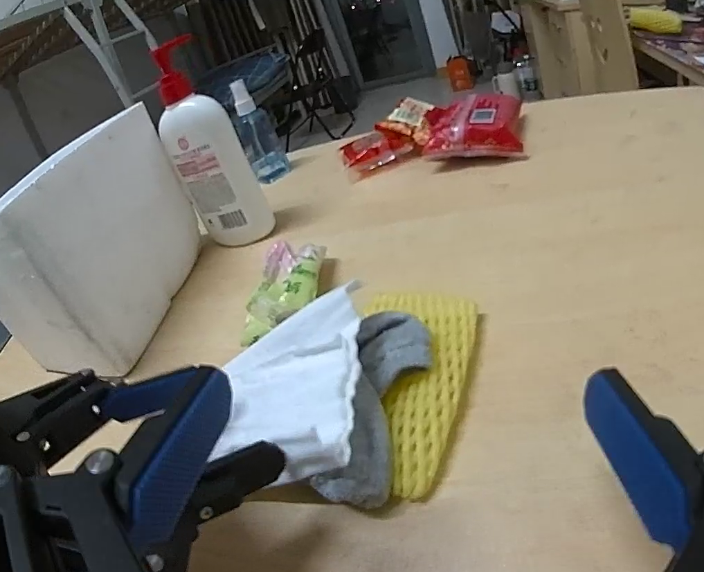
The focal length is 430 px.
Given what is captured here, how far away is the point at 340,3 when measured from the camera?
3176 mm

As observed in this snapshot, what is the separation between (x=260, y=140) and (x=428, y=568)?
0.46 metres

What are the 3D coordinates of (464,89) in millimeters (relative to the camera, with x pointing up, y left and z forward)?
(1471, -819, 2865)

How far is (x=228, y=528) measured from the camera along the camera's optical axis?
0.591ft

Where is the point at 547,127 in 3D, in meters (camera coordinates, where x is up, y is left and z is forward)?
(0.161, -0.199, 0.380)

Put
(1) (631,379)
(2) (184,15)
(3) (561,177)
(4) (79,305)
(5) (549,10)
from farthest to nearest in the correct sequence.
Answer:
1. (2) (184,15)
2. (5) (549,10)
3. (3) (561,177)
4. (4) (79,305)
5. (1) (631,379)

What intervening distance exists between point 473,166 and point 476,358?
8.60 inches

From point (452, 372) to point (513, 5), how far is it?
10.767ft

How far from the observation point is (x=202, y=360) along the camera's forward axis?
286 mm

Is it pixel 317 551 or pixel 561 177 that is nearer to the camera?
pixel 317 551

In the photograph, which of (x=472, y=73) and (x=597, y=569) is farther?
(x=472, y=73)

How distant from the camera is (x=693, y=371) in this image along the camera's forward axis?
0.491ft

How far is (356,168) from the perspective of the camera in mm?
418

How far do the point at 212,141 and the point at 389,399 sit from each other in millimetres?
255

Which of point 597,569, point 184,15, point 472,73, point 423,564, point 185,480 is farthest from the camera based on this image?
point 184,15

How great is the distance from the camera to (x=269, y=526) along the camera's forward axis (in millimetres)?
176

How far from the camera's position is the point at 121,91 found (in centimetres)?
154.4

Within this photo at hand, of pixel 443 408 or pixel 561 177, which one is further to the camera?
pixel 561 177

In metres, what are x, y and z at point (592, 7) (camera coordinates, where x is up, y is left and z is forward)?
(0.616, -0.520, 0.681)

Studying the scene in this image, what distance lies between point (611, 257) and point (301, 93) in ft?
9.68

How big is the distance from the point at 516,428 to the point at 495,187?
216mm

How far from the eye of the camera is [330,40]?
3303 mm

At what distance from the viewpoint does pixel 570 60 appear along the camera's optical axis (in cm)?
128.1
